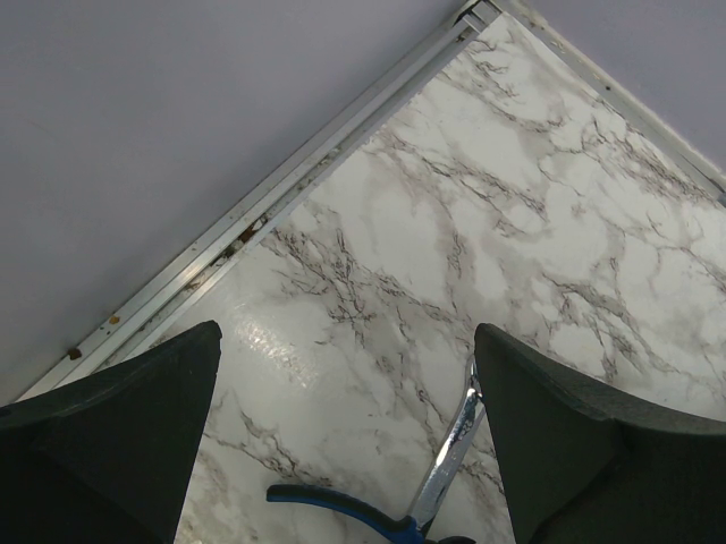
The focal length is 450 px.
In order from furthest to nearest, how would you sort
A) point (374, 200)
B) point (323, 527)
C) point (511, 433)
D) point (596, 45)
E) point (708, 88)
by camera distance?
point (596, 45) > point (708, 88) > point (374, 200) > point (323, 527) > point (511, 433)

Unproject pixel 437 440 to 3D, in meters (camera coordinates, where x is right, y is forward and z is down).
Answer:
(0.055, 0.345, 0.127)

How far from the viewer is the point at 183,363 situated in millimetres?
119

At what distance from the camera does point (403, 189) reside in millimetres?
395

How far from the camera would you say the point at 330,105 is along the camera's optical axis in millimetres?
403

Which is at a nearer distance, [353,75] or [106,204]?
[106,204]

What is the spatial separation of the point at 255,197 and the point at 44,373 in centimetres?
20.7

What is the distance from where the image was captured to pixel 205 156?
0.298 meters

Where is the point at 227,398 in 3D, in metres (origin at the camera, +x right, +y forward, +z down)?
(-0.101, 0.320, 0.087)

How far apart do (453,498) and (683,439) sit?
12.70 inches

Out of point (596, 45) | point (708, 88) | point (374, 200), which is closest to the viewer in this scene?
point (374, 200)

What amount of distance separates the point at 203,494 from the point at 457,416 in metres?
0.195

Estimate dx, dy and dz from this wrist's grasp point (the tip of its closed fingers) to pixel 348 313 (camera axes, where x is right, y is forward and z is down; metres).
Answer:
(-0.008, 0.206, 0.010)

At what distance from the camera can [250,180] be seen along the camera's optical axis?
14.76 inches

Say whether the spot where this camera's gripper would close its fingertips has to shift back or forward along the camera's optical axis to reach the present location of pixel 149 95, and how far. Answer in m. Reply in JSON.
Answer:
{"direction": "forward", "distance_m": 0.070}

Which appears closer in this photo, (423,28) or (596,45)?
(423,28)

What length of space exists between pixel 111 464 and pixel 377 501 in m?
0.275

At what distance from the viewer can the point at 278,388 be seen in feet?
1.081

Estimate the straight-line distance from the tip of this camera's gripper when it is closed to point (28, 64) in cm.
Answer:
15.2

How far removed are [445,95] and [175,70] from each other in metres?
0.281

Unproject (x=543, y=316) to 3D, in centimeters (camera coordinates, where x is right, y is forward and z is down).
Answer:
(15.7, 39.4, 3.5)

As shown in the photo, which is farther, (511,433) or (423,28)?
(423,28)

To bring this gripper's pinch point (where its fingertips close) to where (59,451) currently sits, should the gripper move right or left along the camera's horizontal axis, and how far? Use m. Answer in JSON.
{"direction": "left", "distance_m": 0.043}

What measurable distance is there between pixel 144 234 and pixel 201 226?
0.199ft

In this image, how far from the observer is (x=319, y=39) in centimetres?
31.2

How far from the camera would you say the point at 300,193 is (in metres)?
0.384

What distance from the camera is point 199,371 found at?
0.424 ft
